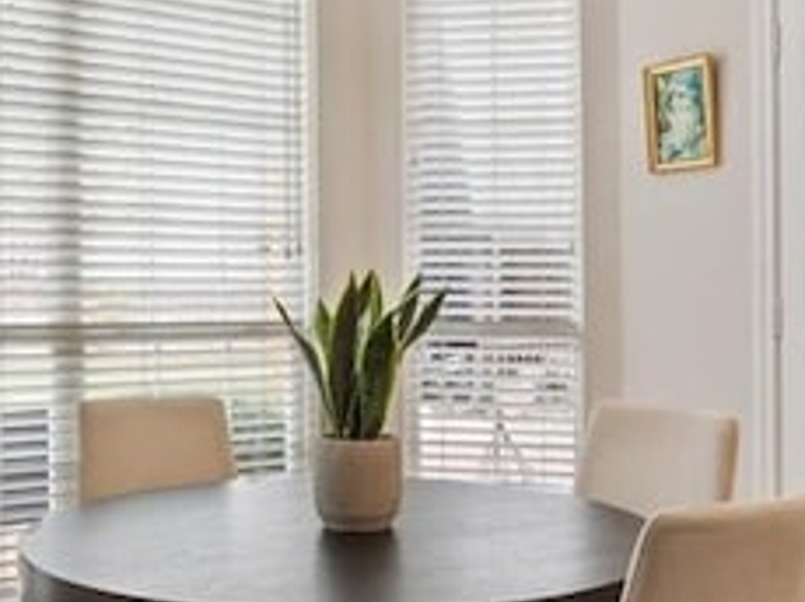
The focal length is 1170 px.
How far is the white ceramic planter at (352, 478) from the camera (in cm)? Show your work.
Edges: (358, 439), (358, 533)
Physical size ≈ 15.9 cm
Apparent size = 533 - 439 = 94 px
Distance from the camera = focal length · physical size / apparent size = 1170 · 15.9 / 94 = 197.9 cm
